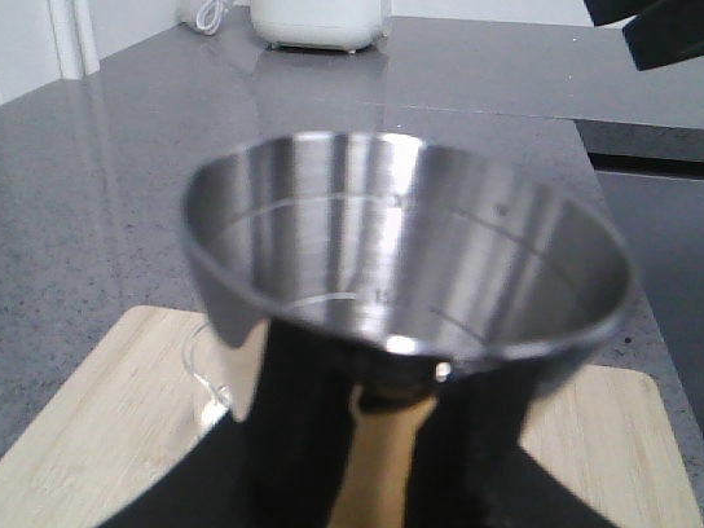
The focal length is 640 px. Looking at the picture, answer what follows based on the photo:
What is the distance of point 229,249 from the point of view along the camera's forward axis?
0.305 feet

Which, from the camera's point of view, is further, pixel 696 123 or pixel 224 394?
pixel 696 123

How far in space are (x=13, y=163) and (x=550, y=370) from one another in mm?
598

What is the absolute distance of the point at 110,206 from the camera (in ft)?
1.633

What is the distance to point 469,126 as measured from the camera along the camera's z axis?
69.1 cm

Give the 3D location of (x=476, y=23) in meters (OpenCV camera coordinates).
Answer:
(0.237, -0.456, 1.189)

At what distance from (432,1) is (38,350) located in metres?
1.069

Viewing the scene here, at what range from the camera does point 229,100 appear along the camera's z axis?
2.430 ft

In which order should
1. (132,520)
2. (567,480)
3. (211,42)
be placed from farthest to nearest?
1. (211,42)
2. (567,480)
3. (132,520)

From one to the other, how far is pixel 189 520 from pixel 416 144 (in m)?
0.074

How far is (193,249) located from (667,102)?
853mm

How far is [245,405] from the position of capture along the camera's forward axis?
0.072 m

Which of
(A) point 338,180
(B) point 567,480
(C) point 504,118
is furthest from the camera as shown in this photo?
(C) point 504,118

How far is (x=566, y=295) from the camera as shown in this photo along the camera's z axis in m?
0.094

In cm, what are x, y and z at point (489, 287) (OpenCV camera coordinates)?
(2.4, 0.4, 11.1)

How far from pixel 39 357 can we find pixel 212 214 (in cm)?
30.3

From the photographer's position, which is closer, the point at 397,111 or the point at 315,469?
the point at 315,469

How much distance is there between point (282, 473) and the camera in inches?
2.88

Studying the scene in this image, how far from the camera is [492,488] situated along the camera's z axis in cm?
7.5

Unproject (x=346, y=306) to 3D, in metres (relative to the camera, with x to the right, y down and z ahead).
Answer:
(-0.001, 0.008, 0.121)

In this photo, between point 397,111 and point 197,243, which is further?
point 397,111

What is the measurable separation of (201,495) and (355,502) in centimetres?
1.7

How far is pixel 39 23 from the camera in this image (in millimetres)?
736
